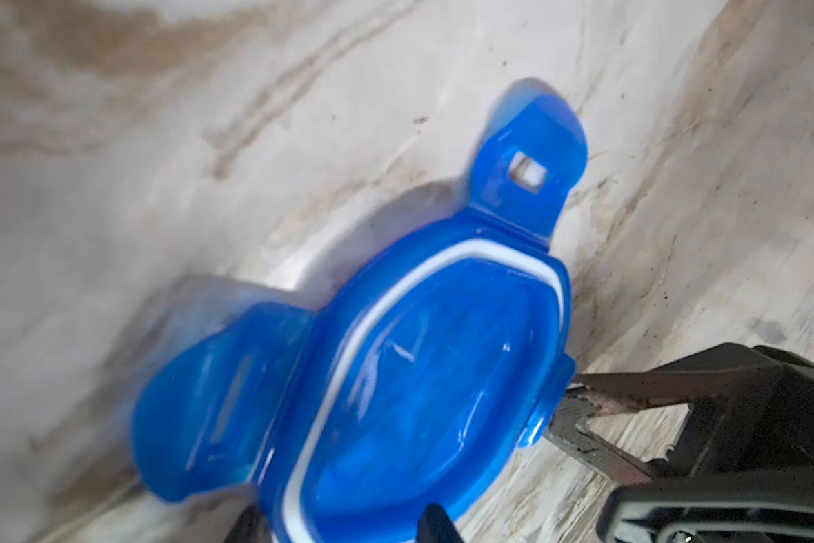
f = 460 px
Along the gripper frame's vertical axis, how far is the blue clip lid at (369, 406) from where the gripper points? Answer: Up by 2.3 centimeters
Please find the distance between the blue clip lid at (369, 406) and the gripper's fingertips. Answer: About 2.5 centimeters
